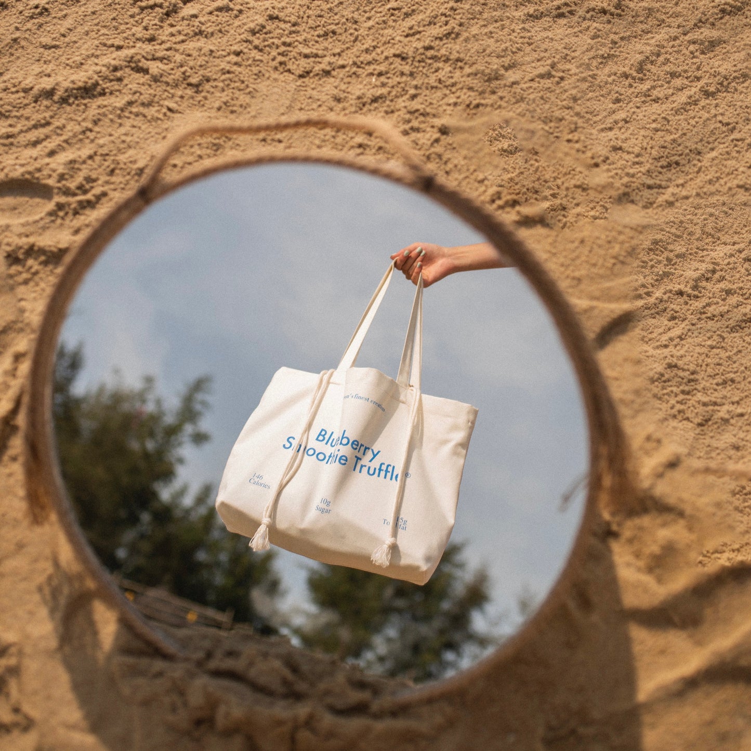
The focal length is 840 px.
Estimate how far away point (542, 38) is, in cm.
103.9
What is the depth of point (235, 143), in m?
0.991
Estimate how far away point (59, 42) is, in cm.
103.9
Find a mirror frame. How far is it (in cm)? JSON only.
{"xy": [403, 175], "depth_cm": 85.7}
